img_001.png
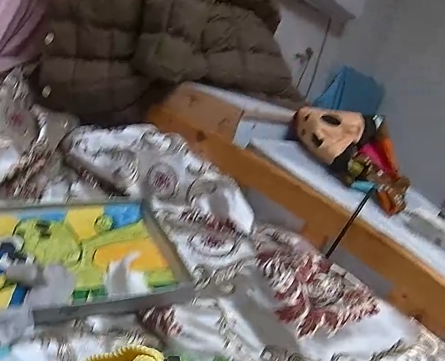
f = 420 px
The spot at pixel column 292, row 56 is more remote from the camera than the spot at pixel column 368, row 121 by 1357mm.
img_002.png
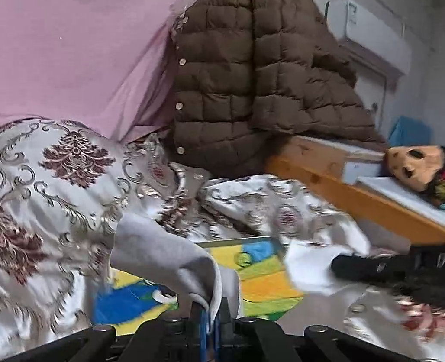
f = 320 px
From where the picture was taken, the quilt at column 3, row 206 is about 521mm away.
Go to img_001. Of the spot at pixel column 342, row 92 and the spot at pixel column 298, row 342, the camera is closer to the spot at pixel column 298, row 342.
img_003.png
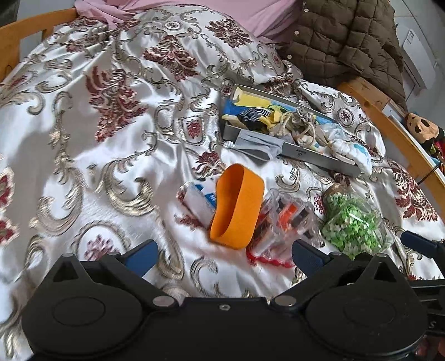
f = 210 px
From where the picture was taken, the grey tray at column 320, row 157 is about 433mm away.
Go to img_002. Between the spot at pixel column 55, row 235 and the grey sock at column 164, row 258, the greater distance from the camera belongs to the spot at pixel column 55, row 235.
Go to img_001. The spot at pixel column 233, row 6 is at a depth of 1058mm.
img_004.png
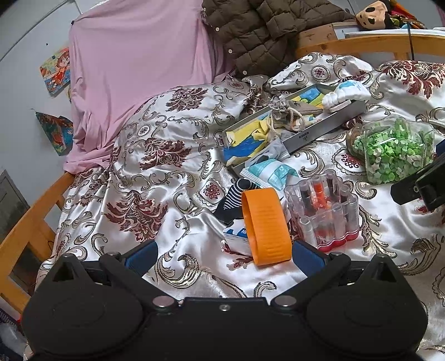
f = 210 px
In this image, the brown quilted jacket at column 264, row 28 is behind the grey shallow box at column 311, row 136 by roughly 301mm.
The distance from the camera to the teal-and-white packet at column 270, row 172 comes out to 318mm.
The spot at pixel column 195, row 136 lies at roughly 661mm from the camera.
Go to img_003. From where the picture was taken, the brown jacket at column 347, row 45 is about 601mm away.
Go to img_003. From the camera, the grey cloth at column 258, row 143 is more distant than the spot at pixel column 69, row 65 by 166mm.
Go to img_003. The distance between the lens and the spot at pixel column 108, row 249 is 172mm.
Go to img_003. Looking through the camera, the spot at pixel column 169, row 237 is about 205mm away.
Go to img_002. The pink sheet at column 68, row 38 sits 908mm from the camera.
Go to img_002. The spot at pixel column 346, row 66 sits 1016mm from the camera.
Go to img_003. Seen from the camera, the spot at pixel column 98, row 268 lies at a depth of 81mm.
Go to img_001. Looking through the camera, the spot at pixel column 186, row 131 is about 916mm away.
